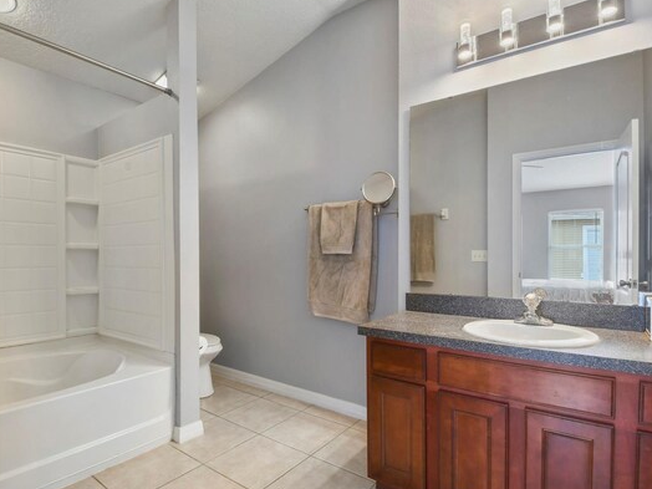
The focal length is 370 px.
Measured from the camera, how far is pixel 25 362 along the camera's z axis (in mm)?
2378

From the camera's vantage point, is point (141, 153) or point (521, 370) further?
point (141, 153)

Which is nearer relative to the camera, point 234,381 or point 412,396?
point 412,396

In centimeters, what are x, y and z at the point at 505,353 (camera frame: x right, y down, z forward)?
(68, 42, 144)

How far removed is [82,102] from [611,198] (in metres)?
3.59

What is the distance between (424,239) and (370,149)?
2.53ft

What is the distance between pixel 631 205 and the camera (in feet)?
5.48

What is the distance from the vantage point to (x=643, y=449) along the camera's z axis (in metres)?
1.24

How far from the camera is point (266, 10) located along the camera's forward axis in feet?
8.39

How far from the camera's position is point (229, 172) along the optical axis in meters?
3.44

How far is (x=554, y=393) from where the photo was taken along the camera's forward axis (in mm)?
1374

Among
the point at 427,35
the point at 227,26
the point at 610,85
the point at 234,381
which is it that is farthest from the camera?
the point at 234,381

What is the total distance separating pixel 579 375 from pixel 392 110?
181 centimetres

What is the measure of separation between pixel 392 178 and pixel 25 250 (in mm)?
2615

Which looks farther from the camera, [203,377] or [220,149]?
[220,149]

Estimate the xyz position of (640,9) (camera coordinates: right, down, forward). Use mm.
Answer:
(1369, -1027, 1685)

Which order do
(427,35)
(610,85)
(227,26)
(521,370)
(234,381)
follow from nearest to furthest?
(521,370), (610,85), (427,35), (227,26), (234,381)

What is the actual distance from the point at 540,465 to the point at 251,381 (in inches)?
93.5

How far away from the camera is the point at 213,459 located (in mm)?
2094

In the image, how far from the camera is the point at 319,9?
2645mm

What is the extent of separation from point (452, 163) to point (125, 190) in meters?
2.23

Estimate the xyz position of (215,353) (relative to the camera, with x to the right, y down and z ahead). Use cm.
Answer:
(-89, 88, 299)

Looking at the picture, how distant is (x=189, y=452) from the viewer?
2.17 meters
